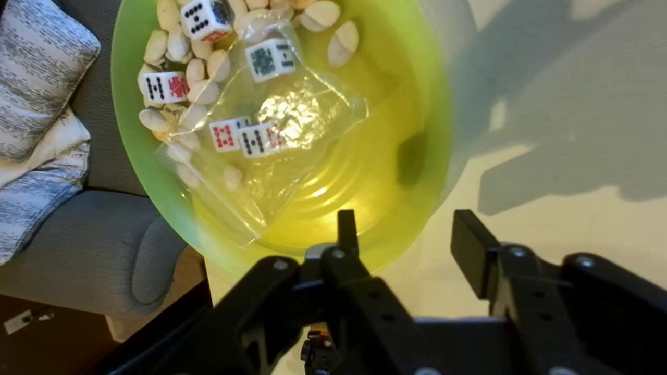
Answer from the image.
1. What's the depth of the spot at <371, 211> in this frame, in cm?
20.3 centimetres
2. Using depth, how far is the spot at <533, 43> from the spot at <421, 63>, in cm?
4.5 centimetres
3. What's the spatial distance between the spot at <184, 157> and the round yellow plate at pixel <386, 104>, in cm?
12.2 centimetres
4. Which one is less deep in the scene, the spot at <256, 287> or the round yellow plate at pixel <386, 104>?
the spot at <256, 287>
5. How far into the scene is the spot at <421, 63>, counting from the camera, in cm?
16.9 centimetres
